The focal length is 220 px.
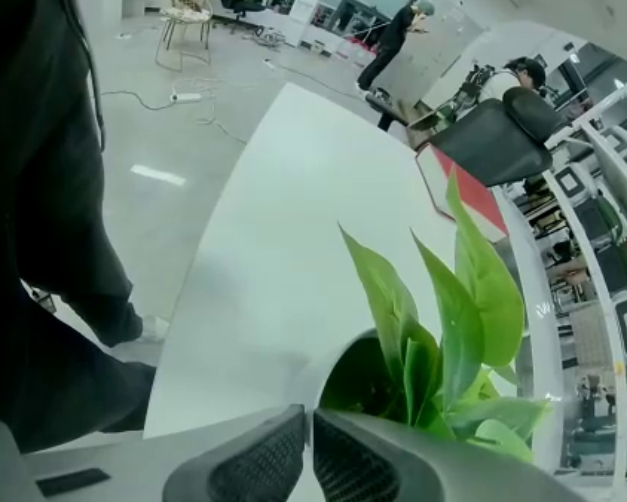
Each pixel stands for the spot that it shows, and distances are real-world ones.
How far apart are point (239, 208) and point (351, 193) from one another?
6.59 inches

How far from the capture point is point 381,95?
2932 millimetres

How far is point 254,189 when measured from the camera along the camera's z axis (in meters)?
0.26

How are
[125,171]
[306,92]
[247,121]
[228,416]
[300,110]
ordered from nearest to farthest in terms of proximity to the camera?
1. [228,416]
2. [300,110]
3. [306,92]
4. [125,171]
5. [247,121]

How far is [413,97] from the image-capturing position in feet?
11.38

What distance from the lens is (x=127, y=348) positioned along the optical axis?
68.3 cm

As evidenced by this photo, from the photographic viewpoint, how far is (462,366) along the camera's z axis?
8.6cm

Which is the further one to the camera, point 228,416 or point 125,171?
point 125,171

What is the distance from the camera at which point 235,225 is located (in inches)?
8.82

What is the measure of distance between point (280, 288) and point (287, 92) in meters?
0.40

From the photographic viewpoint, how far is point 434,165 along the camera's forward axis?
0.45m

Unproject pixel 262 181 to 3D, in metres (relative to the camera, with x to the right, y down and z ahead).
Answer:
(-0.061, -0.084, 0.268)

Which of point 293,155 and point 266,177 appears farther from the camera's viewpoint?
point 293,155

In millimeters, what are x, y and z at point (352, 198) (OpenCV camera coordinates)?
(57, -77, 326)

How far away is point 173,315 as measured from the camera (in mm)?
159

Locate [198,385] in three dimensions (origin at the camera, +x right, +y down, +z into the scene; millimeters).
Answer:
(-91, 101, 141)

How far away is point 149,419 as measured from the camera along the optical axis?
0.370ft

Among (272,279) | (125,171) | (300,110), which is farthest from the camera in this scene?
(125,171)

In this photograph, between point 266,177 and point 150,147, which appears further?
point 150,147

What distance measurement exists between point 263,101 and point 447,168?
1.91 metres

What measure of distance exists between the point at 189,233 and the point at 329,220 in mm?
972

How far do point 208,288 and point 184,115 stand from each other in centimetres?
177.4

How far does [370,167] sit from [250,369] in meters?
0.37
